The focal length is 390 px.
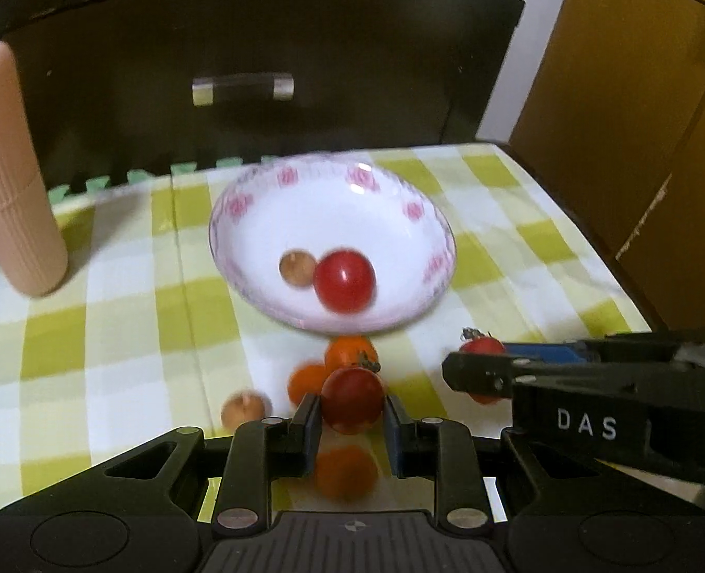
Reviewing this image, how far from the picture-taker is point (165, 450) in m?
0.084

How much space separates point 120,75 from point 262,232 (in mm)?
197

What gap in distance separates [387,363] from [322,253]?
0.099 meters

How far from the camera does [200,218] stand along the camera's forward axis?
1.001 feet

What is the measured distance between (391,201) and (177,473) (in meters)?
0.291

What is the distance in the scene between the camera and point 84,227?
0.278m

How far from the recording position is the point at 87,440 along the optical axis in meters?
0.176

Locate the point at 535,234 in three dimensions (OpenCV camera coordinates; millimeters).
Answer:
(185, -55, 364)

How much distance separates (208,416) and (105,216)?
20.9 cm

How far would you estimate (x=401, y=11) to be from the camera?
0.953 ft

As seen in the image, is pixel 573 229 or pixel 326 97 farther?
pixel 573 229

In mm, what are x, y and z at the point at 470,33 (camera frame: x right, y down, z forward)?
(118, -259, 321)

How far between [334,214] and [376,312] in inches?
4.06

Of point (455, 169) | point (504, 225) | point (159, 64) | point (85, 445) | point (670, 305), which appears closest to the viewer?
point (85, 445)

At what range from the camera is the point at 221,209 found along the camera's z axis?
10.70 inches

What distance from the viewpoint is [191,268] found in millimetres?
272

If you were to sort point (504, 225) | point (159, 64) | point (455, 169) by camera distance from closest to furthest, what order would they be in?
1. point (159, 64)
2. point (504, 225)
3. point (455, 169)

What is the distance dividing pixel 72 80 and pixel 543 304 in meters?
0.457

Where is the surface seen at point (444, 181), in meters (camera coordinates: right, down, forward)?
(0.096, -0.110, 0.389)

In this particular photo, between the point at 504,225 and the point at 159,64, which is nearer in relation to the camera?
the point at 159,64

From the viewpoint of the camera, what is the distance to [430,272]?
0.923 ft

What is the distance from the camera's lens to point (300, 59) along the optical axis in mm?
307

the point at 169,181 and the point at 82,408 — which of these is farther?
the point at 169,181
